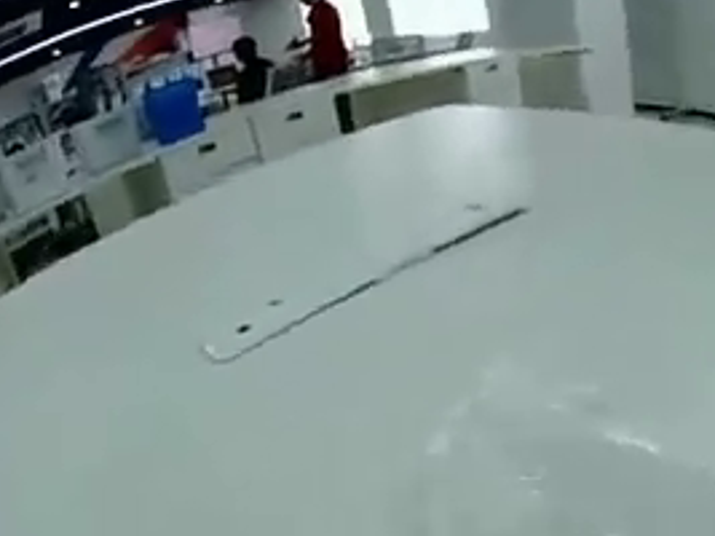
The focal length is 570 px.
Operator: what depth is the spot at pixel (440, 135) at
[A] 877 millimeters
[B] 1798 millimeters
[C] 3685 millimeters
Robot: [A] 877 millimeters
Operator: Need to know the nearer one: the spot at pixel (4, 274) or the spot at pixel (6, 518).
[A] the spot at pixel (6, 518)
[B] the spot at pixel (4, 274)
Robot: [A] the spot at pixel (6, 518)
Operator: What's the camera's distance to the spot at pixel (70, 322)?
[A] 152 millimeters
[B] 352 millimeters
[C] 535 millimeters
[D] 232 millimeters
Robot: [C] 535 millimeters
Operator: what depth is the spot at pixel (70, 330) at
[A] 1108 millimeters
[B] 2389 millimeters
[C] 514 millimeters
[D] 238 millimeters
Robot: [C] 514 millimeters
Operator: 1700 millimeters: is the spot at pixel (231, 167) farther than that from the camera?
[A] Yes
[B] No
Robot: [A] Yes
